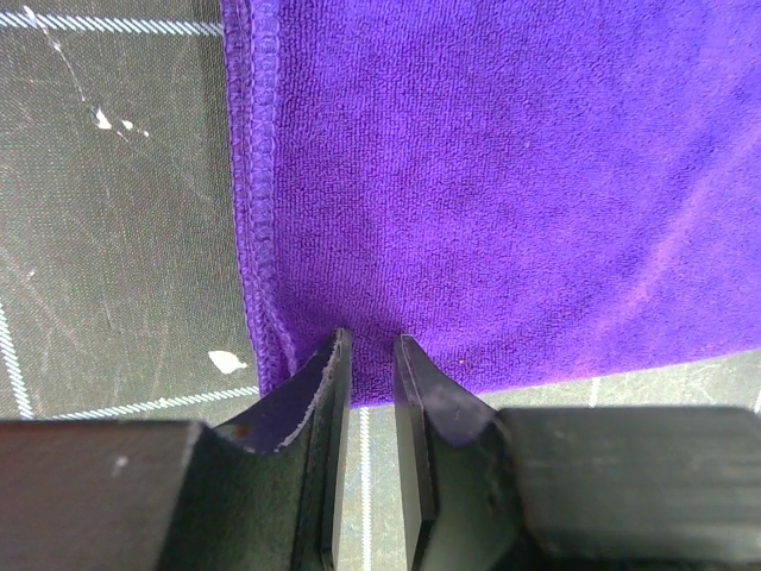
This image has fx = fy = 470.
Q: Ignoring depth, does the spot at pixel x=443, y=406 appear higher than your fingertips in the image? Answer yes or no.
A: No.
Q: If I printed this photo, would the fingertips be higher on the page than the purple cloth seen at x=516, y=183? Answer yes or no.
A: No.
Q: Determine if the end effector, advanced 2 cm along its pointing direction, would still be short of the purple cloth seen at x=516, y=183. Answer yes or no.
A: Yes.
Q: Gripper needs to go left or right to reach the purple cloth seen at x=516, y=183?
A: right
